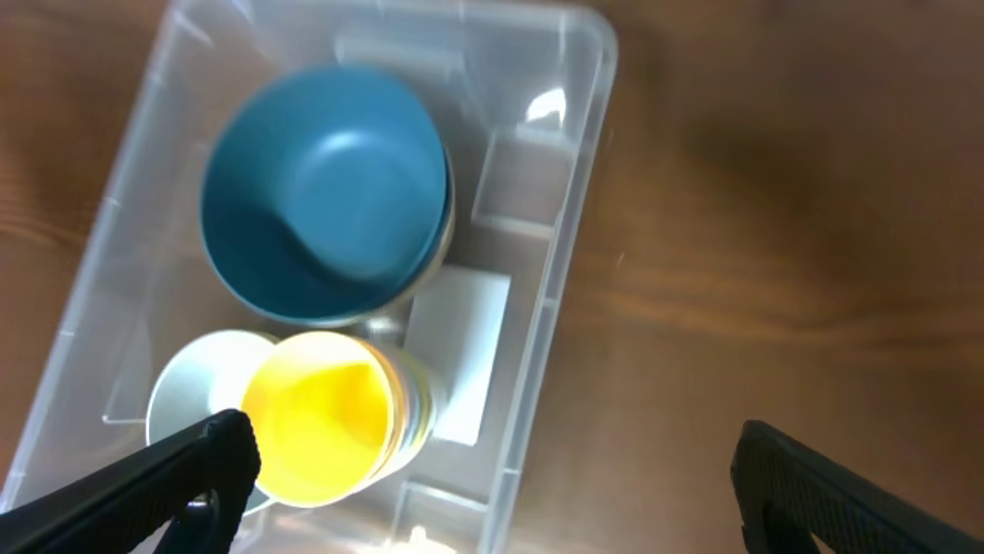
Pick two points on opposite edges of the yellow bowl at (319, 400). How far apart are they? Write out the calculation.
True size ≈ 8.3 cm
Opposite edges: (308, 332), (341, 498)
Apparent size = √((341 - 308)² + (498 - 332)²) = 169 px
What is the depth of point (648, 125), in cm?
38.3
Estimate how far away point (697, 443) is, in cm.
34.0
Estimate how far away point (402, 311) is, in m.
0.389
